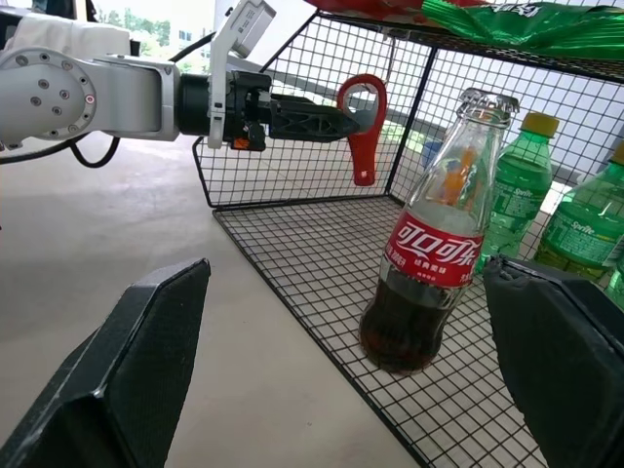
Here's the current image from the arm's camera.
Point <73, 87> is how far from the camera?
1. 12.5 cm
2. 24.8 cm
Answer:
2
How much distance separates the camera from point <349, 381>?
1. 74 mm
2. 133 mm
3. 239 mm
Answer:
3
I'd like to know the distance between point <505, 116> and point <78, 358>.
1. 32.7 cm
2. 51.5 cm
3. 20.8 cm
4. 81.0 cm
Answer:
3
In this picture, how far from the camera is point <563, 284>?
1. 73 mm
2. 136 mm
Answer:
1
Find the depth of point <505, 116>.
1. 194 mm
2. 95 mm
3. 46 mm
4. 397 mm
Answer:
1
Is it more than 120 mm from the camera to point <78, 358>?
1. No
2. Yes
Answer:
1
